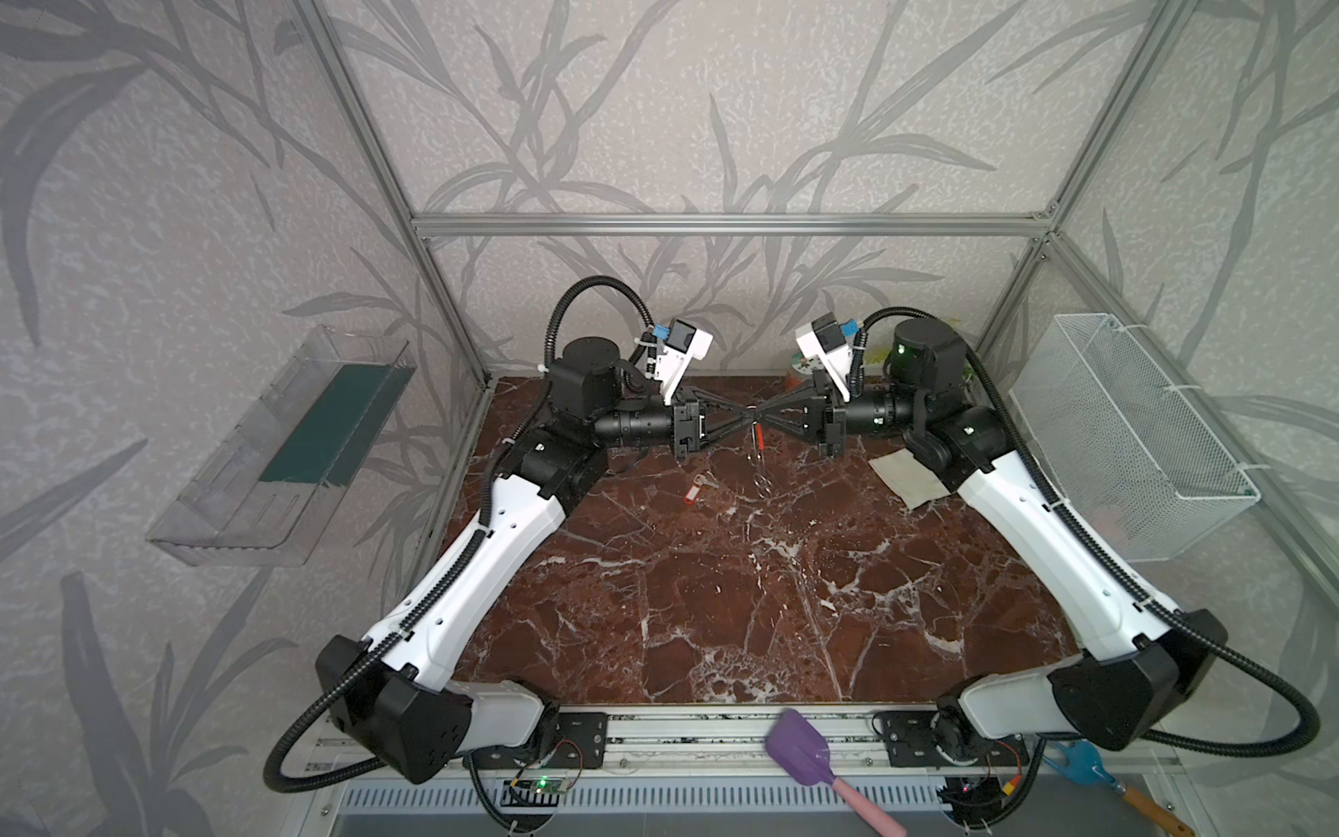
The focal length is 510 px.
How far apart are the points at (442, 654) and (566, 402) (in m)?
0.239
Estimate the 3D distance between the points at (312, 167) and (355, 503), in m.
0.518
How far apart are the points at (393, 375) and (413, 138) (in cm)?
43.1
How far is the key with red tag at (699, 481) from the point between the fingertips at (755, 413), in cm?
46.2
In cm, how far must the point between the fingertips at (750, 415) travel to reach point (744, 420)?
1.3
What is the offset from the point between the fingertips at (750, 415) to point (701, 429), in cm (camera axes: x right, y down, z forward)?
-5.8, 1.6, -2.4
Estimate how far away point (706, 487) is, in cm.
103.5
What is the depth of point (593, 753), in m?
0.737
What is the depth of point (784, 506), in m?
1.014
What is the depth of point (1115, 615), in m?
0.413
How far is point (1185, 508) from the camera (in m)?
0.613
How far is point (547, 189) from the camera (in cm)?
93.7
